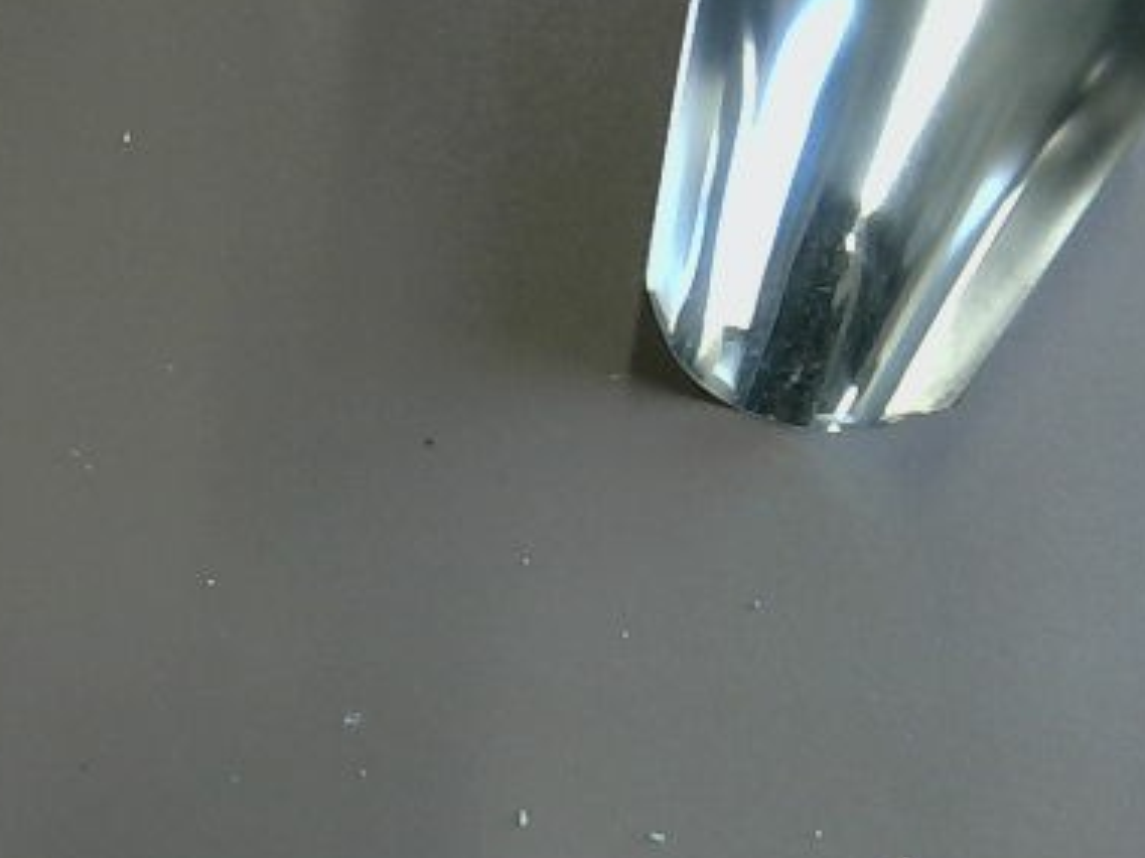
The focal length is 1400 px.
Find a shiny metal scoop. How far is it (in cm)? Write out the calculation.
Location: (938, 95)
Endpoints: (680, 49), (1134, 133)
Size in the image = √((1134 - 680)² + (133 - 49)²) = 462 px
Real size ≈ 9.1 cm
Distance from the camera = focal length · real size / size in the image = 1400 · 9.1 / 462 = 27.6 cm
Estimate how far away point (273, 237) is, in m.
0.311
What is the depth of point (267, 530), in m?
0.308
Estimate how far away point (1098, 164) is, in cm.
27.7
